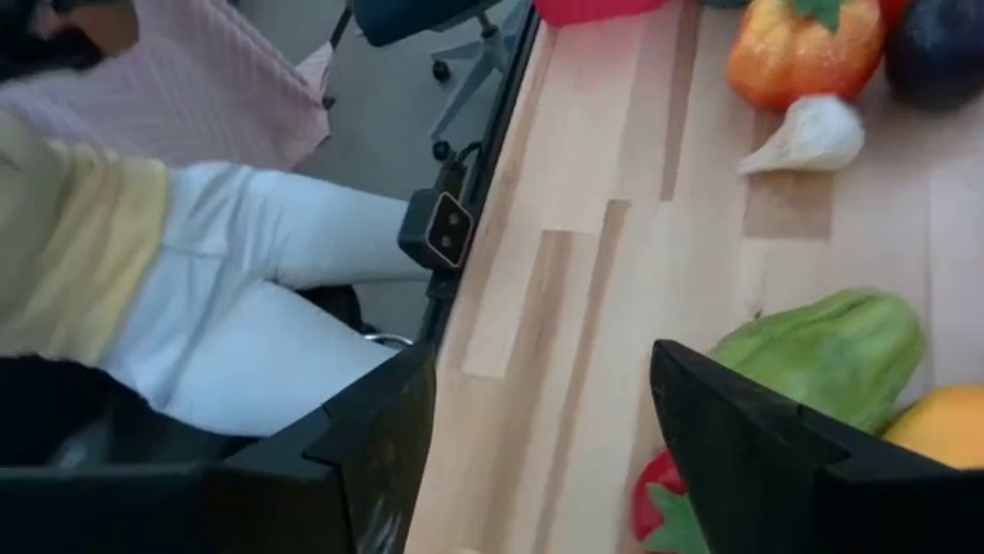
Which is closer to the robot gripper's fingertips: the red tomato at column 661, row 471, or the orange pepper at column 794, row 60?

the red tomato

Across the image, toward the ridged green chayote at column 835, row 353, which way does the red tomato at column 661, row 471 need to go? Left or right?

right

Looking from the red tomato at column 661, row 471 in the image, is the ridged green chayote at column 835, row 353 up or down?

up

